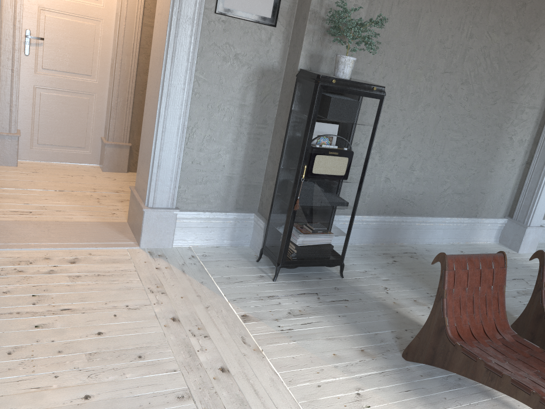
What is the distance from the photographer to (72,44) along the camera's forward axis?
16.4ft

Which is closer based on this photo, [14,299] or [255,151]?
[14,299]

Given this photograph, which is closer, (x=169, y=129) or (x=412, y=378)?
(x=412, y=378)

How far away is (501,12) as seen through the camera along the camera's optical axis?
449cm

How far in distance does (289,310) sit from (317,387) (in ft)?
2.45

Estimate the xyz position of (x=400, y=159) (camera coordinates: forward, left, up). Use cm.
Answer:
(461, -116, 41)

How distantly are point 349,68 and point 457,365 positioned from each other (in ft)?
6.45

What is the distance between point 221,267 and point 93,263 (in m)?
0.86

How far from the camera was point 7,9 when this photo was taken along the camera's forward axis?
14.9 ft

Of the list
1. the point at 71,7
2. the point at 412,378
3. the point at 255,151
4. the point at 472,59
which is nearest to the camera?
the point at 412,378

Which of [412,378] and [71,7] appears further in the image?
[71,7]

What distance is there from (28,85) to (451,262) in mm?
4163

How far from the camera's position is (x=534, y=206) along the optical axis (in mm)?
5257

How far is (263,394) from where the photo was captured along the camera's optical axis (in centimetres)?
253

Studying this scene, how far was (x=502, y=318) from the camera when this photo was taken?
2.95m

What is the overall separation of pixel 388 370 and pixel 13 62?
407 centimetres

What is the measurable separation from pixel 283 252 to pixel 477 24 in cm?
269

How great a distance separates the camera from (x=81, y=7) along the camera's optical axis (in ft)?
16.1

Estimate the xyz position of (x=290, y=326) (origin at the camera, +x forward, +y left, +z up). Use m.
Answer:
(3.16, -0.11, -0.74)

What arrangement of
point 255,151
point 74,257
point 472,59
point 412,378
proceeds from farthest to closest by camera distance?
point 472,59 → point 255,151 → point 74,257 → point 412,378

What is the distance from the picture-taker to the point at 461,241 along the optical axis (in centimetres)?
533

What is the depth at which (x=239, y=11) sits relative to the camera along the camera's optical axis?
11.6ft

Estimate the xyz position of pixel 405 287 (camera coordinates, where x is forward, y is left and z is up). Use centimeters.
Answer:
(402, -104, -65)
